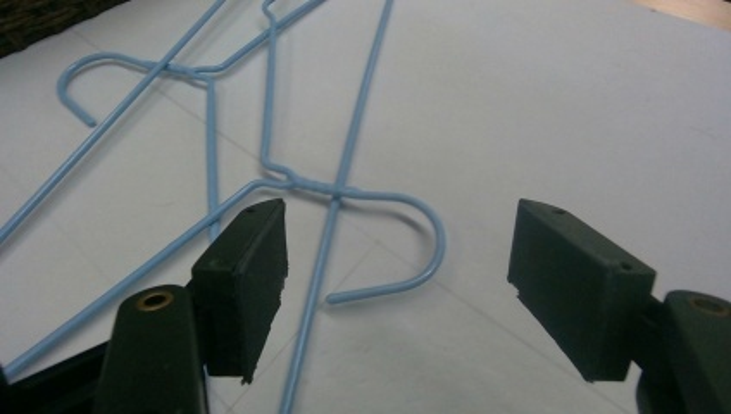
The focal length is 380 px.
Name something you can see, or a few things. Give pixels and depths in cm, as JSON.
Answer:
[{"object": "curled hook", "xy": [440, 238], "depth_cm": 17.0}]

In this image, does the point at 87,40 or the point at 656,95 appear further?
the point at 87,40

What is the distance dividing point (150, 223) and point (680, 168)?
0.283m

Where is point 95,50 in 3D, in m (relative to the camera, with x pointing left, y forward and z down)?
(0.189, 0.262, -0.109)

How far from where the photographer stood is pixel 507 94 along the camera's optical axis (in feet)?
0.783

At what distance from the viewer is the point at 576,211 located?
7.50 inches

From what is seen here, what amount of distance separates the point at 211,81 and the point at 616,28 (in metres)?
0.295

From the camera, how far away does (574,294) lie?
0.252 ft

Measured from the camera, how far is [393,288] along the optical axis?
164 millimetres

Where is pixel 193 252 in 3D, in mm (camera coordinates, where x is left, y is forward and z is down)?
(81, 177, 22)

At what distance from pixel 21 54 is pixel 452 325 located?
33.0 centimetres

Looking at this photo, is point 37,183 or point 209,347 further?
point 37,183

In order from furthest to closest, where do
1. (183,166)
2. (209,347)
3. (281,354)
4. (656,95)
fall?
(656,95)
(183,166)
(281,354)
(209,347)

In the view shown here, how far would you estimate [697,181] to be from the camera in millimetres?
200

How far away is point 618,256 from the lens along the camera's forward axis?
0.072 metres

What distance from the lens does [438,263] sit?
0.164 meters

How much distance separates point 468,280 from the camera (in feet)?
0.557

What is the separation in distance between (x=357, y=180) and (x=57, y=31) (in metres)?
0.256
